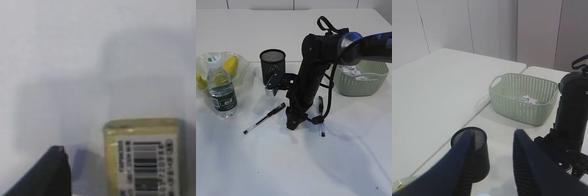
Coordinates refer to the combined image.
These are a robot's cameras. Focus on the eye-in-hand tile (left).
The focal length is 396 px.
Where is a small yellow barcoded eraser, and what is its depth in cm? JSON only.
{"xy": [145, 188], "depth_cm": 11.4}
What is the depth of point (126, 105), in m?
0.124
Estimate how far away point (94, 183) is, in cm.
12.8
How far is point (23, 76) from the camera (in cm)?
12.7
